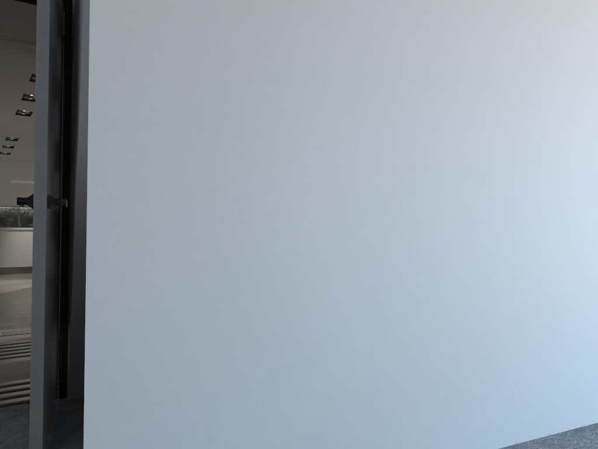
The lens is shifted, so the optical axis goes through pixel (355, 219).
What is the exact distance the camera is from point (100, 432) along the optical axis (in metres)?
1.37

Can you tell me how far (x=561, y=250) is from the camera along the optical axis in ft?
7.28

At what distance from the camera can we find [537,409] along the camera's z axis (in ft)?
6.98

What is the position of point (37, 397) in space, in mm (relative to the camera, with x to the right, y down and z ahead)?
(-1117, 626, 1805)

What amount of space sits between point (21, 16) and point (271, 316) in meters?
3.72

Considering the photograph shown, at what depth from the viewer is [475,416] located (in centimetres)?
197

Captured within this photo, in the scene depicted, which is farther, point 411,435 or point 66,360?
point 66,360

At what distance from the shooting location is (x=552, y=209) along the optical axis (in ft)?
7.22

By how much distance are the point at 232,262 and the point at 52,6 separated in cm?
132

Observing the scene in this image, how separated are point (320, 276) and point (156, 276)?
51 cm

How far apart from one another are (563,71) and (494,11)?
1.44 ft

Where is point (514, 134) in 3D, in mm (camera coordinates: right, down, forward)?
(652, -347, 2108)

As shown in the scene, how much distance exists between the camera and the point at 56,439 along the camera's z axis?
212 centimetres

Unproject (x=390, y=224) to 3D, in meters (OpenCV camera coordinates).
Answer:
(0.12, 0.02, 1.81)

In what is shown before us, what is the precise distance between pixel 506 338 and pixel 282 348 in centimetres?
94

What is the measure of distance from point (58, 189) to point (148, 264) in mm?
1334

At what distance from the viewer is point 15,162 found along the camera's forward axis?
1144cm

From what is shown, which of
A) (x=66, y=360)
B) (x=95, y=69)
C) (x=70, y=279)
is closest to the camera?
(x=95, y=69)

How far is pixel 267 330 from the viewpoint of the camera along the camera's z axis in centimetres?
159

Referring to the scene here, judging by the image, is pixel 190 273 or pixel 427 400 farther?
pixel 427 400

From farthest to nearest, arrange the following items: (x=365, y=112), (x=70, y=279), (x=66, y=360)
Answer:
(x=66, y=360), (x=70, y=279), (x=365, y=112)

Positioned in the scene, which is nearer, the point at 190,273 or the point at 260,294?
the point at 190,273

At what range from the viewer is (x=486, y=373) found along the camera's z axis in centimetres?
200
